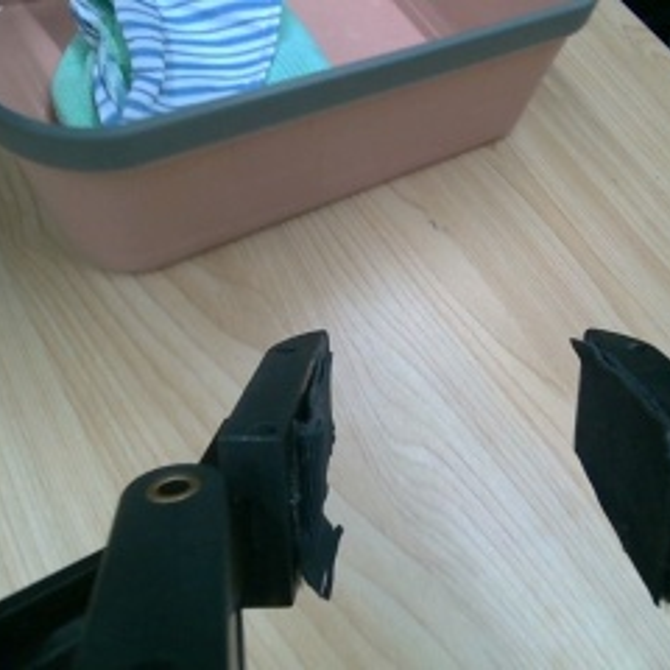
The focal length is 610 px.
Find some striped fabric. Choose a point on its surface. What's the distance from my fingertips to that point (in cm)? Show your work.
Where the fingertips would meet: pixel (451, 381), depth ≈ 11.2 cm
Striped fabric: pixel (185, 51), depth ≈ 30.3 cm
Forward = object depth - fingertip depth = 30.3 - 11.2 = 19.1 cm
Right of the fingertips ≈ -11.8 cm
Down from the fingertips ≈ -15.2 cm
Distance = √(forward² + right² + down²) = √(19.1² + (-11.8)² + (-15.2)²) = 27.1 cm
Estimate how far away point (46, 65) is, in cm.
29.4
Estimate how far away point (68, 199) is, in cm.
20.8
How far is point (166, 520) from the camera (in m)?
0.062
